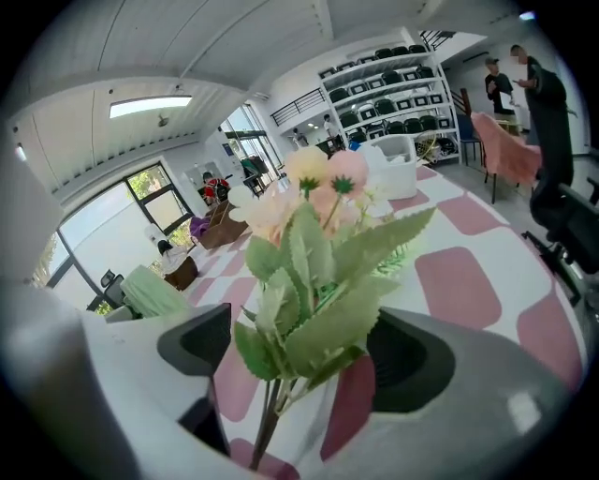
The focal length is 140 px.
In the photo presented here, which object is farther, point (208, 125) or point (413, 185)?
point (208, 125)

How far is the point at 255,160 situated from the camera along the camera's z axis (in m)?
4.49

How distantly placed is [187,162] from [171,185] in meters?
0.67

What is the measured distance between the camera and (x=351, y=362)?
76 mm

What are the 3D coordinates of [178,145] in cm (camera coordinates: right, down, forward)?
(-280.1, -217.8, 242.1)

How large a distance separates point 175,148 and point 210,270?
13.209 feet

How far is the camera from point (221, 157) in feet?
11.89

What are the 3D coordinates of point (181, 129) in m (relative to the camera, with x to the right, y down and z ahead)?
(-2.638, -2.468, 2.220)

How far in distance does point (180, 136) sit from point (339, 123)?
3.65m

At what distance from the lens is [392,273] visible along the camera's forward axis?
11.8 centimetres

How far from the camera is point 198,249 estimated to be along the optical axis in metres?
2.64

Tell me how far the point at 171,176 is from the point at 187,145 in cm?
96.9

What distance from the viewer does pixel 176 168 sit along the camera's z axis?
2.48 m

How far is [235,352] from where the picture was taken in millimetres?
118

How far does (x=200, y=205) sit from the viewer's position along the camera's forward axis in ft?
8.89

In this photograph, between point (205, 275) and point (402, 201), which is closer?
point (402, 201)

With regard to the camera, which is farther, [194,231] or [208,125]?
[208,125]

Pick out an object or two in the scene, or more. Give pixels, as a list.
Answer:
- stems [267, 412]
